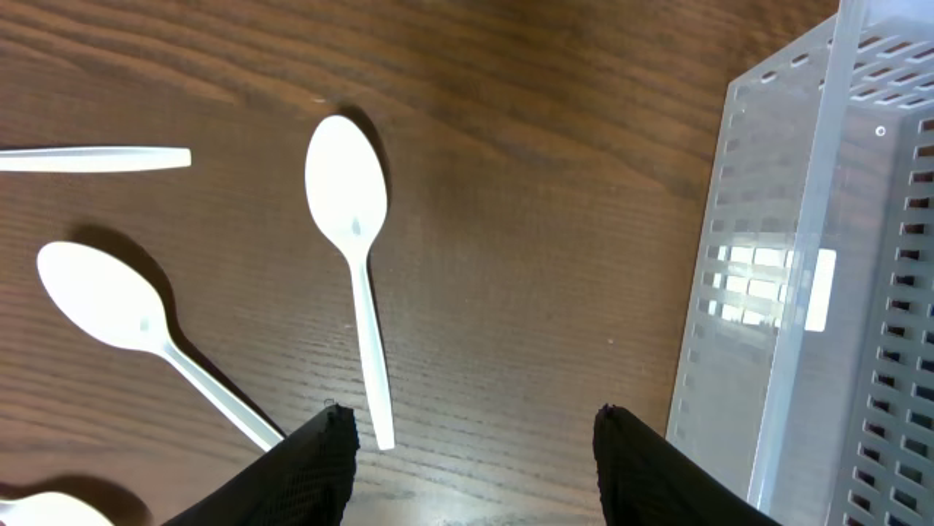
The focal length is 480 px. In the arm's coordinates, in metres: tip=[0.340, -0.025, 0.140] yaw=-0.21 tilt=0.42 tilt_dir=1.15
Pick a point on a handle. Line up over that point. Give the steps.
Handle: pixel (368, 328)
Going straight down, the gripper lands at: (441, 314)
Gap right in the image ≈ -0.037 m
Gap up in the image ≈ -0.007 m
Image right, in the arm's axes = (cos(yaw), sin(yaw)) = (cos(-0.21), sin(-0.21)) = (0.978, -0.208)
Image up, in the arm's axes = (-sin(yaw), cos(yaw)) = (0.208, 0.978)
Move = gap right · image right + gap up · image up = -0.037 · (0.978, -0.208) + (-0.007) · (0.208, 0.978) = (-0.038, 0.001) m
Goal = tip + move = (0.340, -0.025) + (-0.038, 0.001) = (0.302, -0.024) m
Distance to move = √((-0.038)² + 0.001²) = 0.038 m
Already lined up (within 0.02 m)? 0.038 ≥ 0.02, so no
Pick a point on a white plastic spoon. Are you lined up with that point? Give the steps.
White plastic spoon: pixel (53, 503)
Going straight down, the gripper lands at: (441, 314)
Gap right in the image ≈ -0.193 m
Gap up in the image ≈ -0.095 m
Image right, in the arm's axes = (cos(yaw), sin(yaw)) = (cos(-0.21), sin(-0.21)) = (0.978, -0.208)
Image up, in the arm's axes = (-sin(yaw), cos(yaw)) = (0.208, 0.978)
Move = gap right · image right + gap up · image up = -0.193 · (0.978, -0.208) + (-0.095) · (0.208, 0.978) = (-0.209, -0.053) m
Goal = tip + move = (0.340, -0.025) + (-0.209, -0.053) = (0.131, -0.078) m
Distance to move = √((-0.209)² + (-0.053)²) = 0.216 m
Lined up (within 0.02 m)? 0.216 ≥ 0.02, so no
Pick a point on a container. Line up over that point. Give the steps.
Container: pixel (803, 415)
Going straight down, the gripper lands at: (441, 314)
Gap right in the image ≈ 0.204 m
Gap up in the image ≈ -0.058 m
Image right, in the arm's axes = (cos(yaw), sin(yaw)) = (cos(-0.21), sin(-0.21)) = (0.978, -0.208)
Image up, in the arm's axes = (-sin(yaw), cos(yaw)) = (0.208, 0.978)
Move = gap right · image right + gap up · image up = 0.204 · (0.978, -0.208) + (-0.058) · (0.208, 0.978) = (0.187, -0.099) m
Goal = tip + move = (0.340, -0.025) + (0.187, -0.099) = (0.527, -0.124) m
Distance to move = √(0.187² + (-0.099)²) = 0.212 m
Already lined up (within 0.02 m)? 0.212 ≥ 0.02, so no
